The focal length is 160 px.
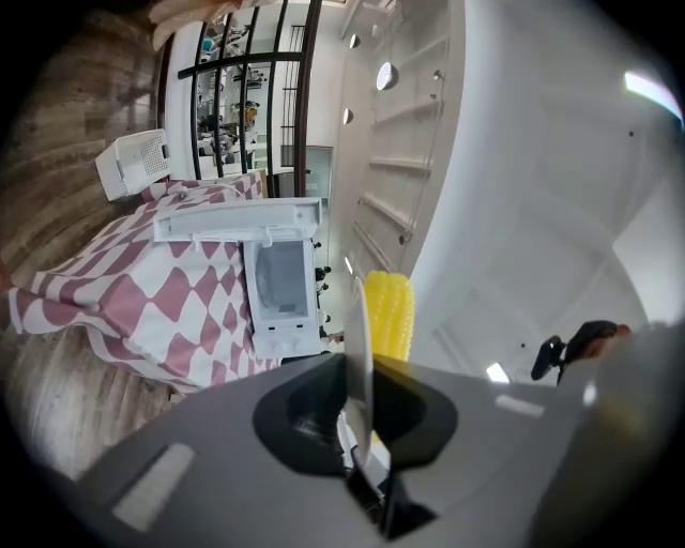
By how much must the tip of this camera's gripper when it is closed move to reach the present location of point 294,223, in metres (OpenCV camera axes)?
(-0.073, -0.119, 0.089)

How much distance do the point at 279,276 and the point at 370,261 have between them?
5325mm

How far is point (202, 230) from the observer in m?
0.169

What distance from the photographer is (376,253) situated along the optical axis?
16.798 feet

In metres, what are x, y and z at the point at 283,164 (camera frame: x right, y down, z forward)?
(-2.218, -3.906, 4.909)

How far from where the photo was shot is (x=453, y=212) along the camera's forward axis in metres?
1.378

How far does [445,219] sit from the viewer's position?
1416mm

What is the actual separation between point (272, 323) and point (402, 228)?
4.048m

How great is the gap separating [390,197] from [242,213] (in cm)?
499.2

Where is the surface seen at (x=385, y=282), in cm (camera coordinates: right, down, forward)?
(3.3, 0.7, 12.9)

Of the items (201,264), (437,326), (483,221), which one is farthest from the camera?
(437,326)

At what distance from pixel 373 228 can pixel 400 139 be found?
2.893 metres

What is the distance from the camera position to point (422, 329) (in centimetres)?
289.5

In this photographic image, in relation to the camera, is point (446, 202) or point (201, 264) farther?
point (446, 202)

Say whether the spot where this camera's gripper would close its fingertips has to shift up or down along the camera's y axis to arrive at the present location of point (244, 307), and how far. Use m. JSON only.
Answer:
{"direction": "down", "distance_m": 0.065}

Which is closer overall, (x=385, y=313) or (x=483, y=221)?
(x=385, y=313)

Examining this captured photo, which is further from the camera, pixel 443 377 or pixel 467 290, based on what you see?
pixel 467 290

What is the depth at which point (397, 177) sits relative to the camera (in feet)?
12.948

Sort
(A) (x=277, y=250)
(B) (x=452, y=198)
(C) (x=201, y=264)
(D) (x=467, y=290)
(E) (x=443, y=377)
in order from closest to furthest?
1. (E) (x=443, y=377)
2. (C) (x=201, y=264)
3. (A) (x=277, y=250)
4. (B) (x=452, y=198)
5. (D) (x=467, y=290)

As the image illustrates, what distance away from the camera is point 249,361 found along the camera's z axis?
0.468 metres

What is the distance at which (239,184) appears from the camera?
1.508 feet

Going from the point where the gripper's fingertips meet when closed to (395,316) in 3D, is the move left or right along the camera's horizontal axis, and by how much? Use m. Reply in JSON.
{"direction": "right", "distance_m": 0.031}

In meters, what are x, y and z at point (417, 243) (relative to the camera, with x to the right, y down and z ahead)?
(0.777, -0.320, 1.623)

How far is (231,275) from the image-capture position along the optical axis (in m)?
0.419

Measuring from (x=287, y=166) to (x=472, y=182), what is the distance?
576.3cm

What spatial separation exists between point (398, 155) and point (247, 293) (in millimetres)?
4828

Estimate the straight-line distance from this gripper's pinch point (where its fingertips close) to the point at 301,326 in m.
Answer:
0.503
